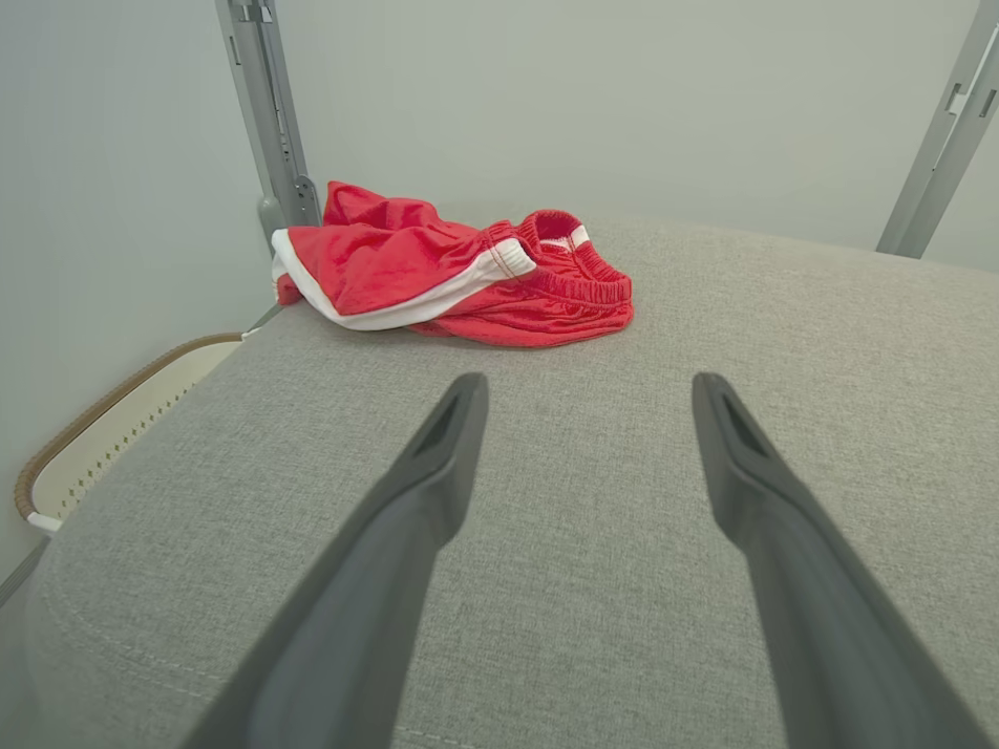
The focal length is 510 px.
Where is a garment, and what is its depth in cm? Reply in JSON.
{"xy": [506, 284], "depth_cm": 32.1}
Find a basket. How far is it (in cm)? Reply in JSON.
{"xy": [58, 475], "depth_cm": 47.8}
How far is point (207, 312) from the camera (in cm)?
68.7
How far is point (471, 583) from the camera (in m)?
0.216
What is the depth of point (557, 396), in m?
0.293
